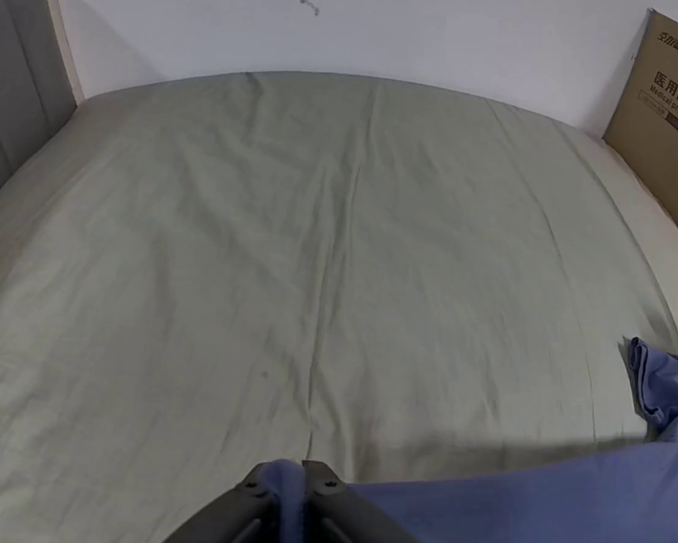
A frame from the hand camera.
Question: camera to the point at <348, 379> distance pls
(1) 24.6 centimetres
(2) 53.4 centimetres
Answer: 1

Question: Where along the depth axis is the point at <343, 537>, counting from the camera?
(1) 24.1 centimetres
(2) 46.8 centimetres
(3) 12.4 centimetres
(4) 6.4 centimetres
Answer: 4

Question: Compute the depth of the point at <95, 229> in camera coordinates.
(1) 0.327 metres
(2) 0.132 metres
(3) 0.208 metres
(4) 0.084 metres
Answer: 1

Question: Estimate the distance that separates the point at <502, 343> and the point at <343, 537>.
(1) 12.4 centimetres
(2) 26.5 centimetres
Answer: 2

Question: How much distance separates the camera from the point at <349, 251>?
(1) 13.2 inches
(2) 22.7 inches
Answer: 1

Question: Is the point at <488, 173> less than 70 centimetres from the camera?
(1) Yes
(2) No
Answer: 1

